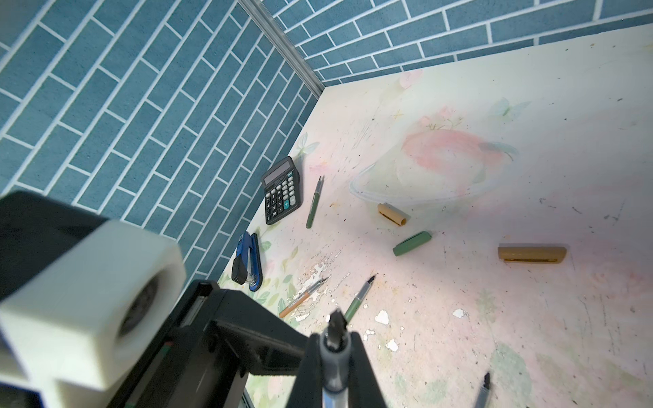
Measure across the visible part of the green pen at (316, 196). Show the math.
Actual span ≈ 12.5 cm
Edge pixels: (308, 228), (322, 175)
Apparent span = √((322 - 308)² + (228 - 175)²) = 55 px
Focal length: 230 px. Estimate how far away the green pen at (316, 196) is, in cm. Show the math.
Distance from the camera = focal length × actual span / apparent span = 230 × 12.5 / 55 = 52.3 cm
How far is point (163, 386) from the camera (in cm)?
8.8
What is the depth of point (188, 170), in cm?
59.3
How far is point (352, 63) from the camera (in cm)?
60.3
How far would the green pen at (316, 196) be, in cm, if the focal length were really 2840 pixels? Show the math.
Distance from the camera = focal length × actual span / apparent span = 2840 × 12.5 / 55 = 645.5 cm
